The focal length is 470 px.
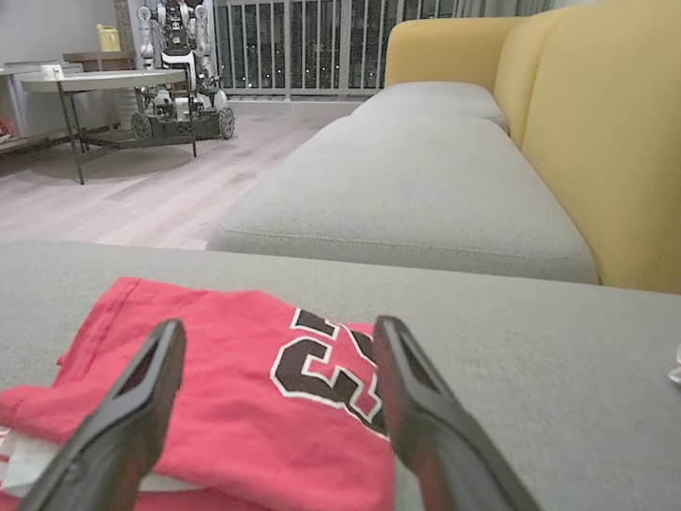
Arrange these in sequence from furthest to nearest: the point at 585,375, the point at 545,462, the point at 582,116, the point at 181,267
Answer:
1. the point at 582,116
2. the point at 181,267
3. the point at 585,375
4. the point at 545,462

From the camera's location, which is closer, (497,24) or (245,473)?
(245,473)

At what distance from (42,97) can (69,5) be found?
0.921m

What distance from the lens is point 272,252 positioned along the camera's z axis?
2.189ft

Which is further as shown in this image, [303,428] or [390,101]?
[390,101]

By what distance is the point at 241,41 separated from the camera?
4.031 metres

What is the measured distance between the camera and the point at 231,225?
69.9cm

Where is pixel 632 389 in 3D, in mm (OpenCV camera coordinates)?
(179, 83, 307)

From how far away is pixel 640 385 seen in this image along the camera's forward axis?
0.312 meters

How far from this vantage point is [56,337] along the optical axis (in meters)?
0.330

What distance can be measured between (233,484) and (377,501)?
0.062 m

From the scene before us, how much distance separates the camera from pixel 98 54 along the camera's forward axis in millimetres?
2743

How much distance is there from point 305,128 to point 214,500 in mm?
3417

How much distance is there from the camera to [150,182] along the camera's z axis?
83.84 inches

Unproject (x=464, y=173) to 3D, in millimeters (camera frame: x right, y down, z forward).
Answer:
(214, -141, 874)

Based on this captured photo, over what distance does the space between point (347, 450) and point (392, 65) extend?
287.4cm

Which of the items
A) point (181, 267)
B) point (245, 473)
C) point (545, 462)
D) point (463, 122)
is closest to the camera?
point (245, 473)

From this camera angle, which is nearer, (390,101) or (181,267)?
(181,267)

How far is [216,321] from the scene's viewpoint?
0.288m

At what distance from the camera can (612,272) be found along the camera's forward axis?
2.141 ft

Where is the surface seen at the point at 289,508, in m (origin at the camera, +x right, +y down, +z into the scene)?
(-0.021, 0.106, 0.187)

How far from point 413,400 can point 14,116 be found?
2826 millimetres

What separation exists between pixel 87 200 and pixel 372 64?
2.734 m
